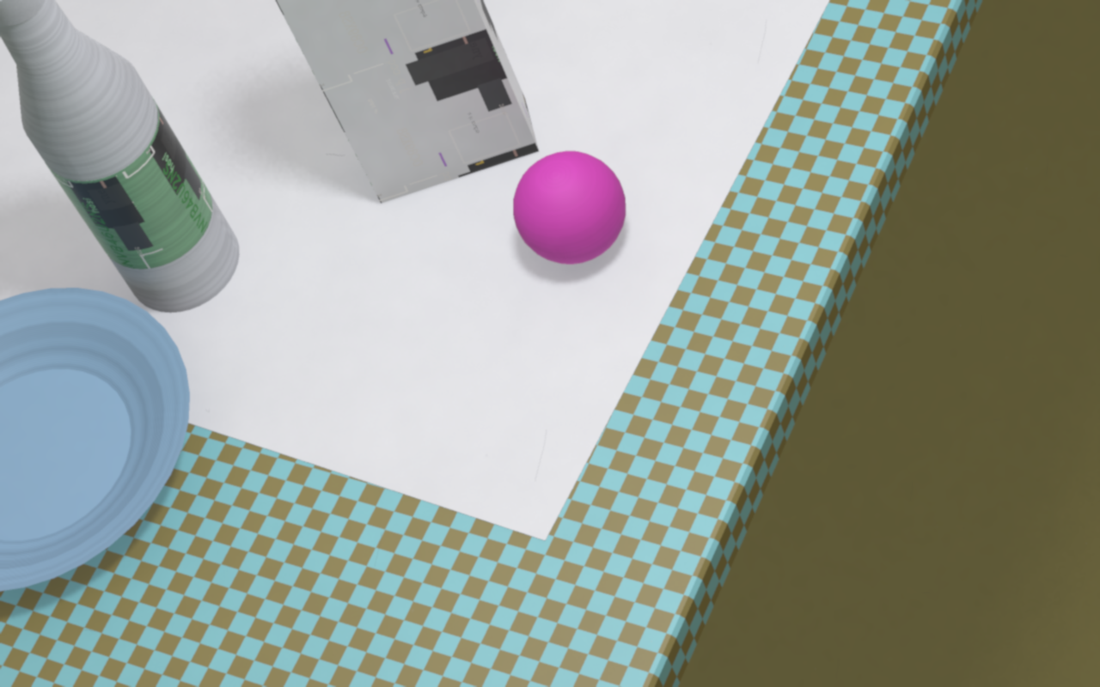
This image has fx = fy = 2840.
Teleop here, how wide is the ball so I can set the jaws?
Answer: Best guess: 0.05 m.
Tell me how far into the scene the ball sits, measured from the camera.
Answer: The ball sits about 1.35 m away.
